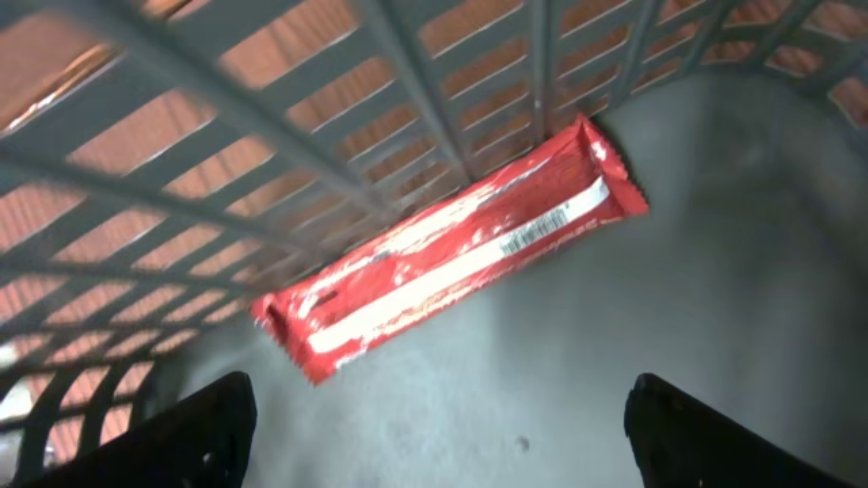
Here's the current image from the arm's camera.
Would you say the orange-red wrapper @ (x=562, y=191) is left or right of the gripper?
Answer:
Right.
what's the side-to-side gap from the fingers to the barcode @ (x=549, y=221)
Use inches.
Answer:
1.9 inches right.
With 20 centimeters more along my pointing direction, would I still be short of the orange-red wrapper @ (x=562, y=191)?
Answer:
No.
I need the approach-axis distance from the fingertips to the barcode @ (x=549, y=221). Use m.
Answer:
Approximately 0.097 meters.
